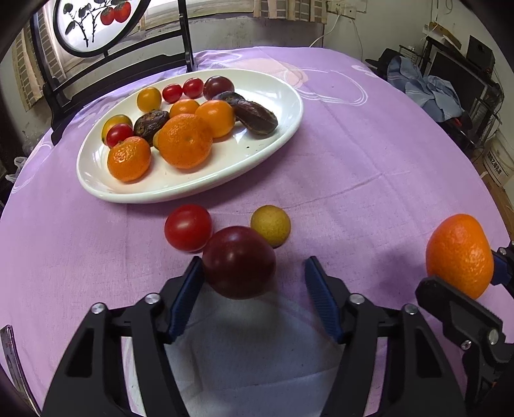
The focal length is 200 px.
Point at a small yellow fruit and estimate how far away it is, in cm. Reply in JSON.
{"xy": [270, 222], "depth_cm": 11.9}
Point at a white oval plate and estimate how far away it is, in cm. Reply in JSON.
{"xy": [241, 151], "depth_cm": 17.0}
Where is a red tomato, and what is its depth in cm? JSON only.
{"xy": [188, 227], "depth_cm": 11.1}
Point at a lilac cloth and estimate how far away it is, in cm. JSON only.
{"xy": [366, 177], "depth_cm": 16.3}
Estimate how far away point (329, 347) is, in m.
0.093
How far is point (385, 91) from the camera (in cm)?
26.9
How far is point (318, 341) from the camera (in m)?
0.096
